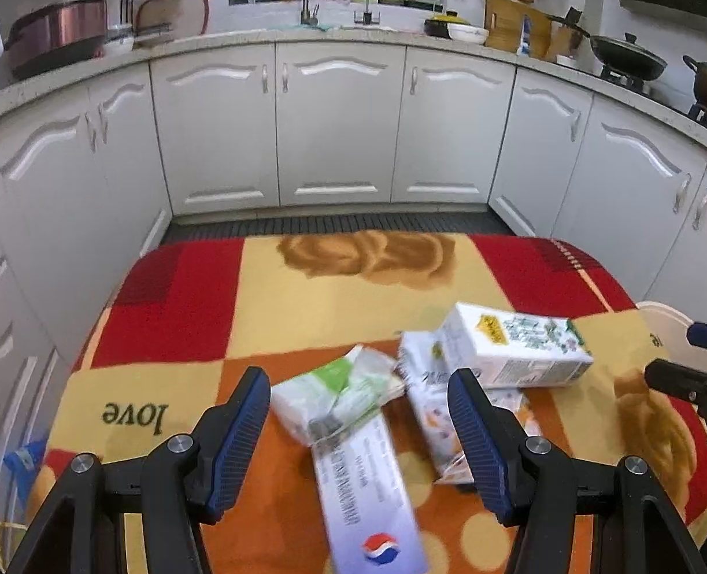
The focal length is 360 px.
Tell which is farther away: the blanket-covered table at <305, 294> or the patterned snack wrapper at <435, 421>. The blanket-covered table.
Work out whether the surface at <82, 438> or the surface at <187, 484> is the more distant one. The surface at <82, 438>.
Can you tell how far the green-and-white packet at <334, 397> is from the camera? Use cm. 19.6 cm.
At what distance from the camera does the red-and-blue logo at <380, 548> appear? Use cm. 14.3 cm.
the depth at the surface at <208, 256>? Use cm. 35.9 cm.
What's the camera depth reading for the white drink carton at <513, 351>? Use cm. 20.6 cm.
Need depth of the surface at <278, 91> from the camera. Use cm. 109.4 cm.
